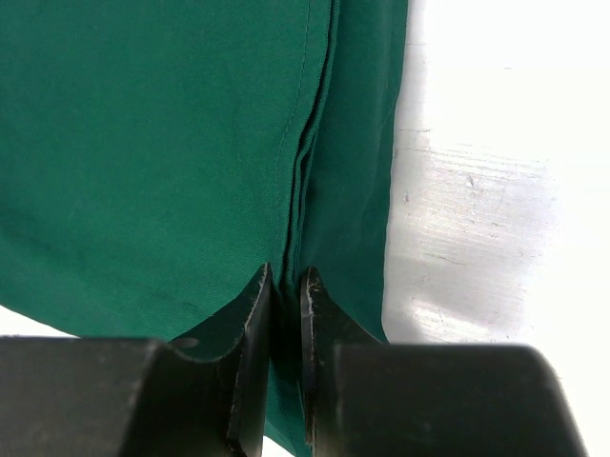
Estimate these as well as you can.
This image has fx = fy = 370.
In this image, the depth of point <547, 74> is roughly 144 mm.
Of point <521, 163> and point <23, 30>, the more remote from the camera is point <23, 30>.
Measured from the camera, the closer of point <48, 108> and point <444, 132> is point <444, 132>.
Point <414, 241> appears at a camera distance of 183 mm.
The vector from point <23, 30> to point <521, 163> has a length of 290 mm.
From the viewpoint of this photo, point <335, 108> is 121 mm away.
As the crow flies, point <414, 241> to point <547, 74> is 87 mm.
